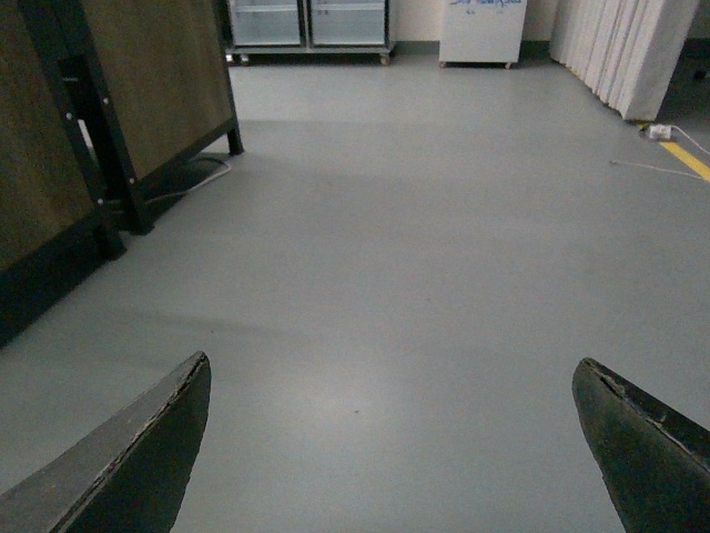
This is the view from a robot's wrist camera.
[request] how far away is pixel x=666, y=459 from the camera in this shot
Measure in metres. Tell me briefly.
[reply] Pixel x=666, y=459 has a depth from the camera of 0.073 m.
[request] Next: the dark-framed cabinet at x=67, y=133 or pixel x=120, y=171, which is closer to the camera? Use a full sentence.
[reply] Between the dark-framed cabinet at x=67, y=133 and pixel x=120, y=171, the lens is nearest to the dark-framed cabinet at x=67, y=133.
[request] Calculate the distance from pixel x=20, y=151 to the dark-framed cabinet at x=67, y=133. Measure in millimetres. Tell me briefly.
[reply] Pixel x=20, y=151 and the dark-framed cabinet at x=67, y=133 are 129 mm apart.
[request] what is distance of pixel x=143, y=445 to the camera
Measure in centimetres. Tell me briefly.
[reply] From the lens, pixel x=143, y=445 is about 7.2 cm away.
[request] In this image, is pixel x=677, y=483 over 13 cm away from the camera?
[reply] no
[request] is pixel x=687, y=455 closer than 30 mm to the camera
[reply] no
